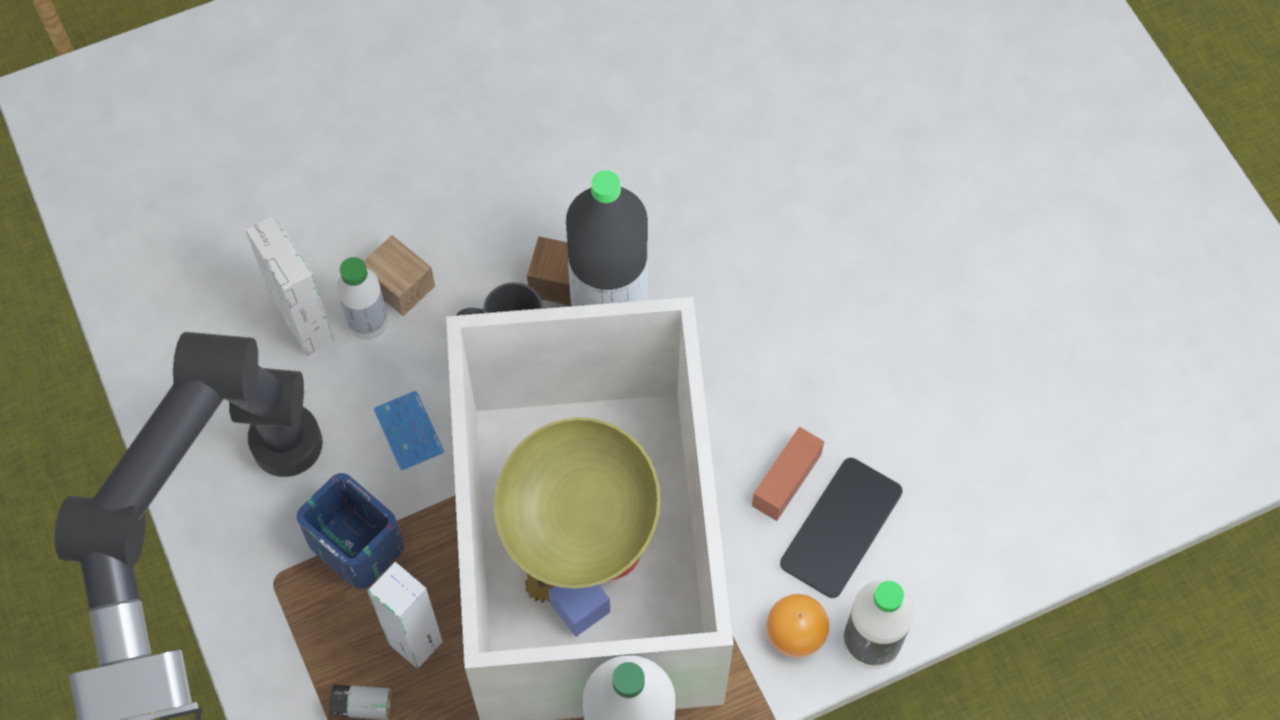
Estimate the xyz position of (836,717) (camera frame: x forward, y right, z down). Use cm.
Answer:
(288.3, 29.7, 54.1)

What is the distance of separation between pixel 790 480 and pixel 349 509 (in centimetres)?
49.4

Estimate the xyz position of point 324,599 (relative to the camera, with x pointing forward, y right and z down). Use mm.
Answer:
(2095, -347, 263)

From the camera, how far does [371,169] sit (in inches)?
91.73

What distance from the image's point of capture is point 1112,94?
2.378 meters

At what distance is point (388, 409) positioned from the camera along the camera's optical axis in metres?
2.192

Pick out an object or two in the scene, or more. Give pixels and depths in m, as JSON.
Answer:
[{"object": "bottle", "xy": [878, 624], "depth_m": 1.953}, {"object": "block", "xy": [580, 606], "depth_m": 2.040}]

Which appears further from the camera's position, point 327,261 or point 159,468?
point 327,261

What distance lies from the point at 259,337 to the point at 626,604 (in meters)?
0.541

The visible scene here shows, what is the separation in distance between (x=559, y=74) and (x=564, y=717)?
32.31 inches

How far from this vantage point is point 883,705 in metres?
2.891

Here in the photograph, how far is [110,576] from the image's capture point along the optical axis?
5.834 ft

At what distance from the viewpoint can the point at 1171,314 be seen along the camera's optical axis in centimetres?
224.7

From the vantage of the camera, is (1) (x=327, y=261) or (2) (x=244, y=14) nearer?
(1) (x=327, y=261)

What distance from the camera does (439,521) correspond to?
84.03 inches

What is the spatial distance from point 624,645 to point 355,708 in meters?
0.343

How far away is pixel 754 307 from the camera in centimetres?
225.0

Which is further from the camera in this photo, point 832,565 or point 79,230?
point 79,230
